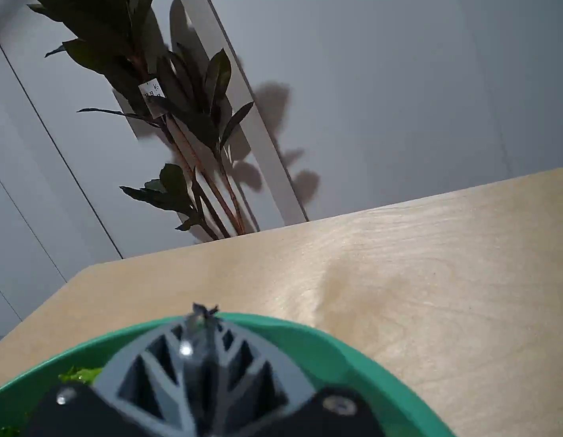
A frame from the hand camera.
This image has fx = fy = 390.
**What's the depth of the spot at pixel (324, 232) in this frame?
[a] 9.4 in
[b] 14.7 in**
[b] 14.7 in

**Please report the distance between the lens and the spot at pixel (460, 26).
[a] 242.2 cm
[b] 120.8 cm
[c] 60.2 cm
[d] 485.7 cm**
[b] 120.8 cm

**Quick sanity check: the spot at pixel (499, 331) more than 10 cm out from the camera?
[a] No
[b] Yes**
[b] Yes

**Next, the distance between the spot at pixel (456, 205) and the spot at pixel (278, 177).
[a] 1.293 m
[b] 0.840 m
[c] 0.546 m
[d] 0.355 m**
[a] 1.293 m

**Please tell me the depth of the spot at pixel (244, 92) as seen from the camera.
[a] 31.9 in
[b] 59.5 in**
[b] 59.5 in

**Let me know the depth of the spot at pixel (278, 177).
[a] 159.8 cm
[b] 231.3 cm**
[a] 159.8 cm

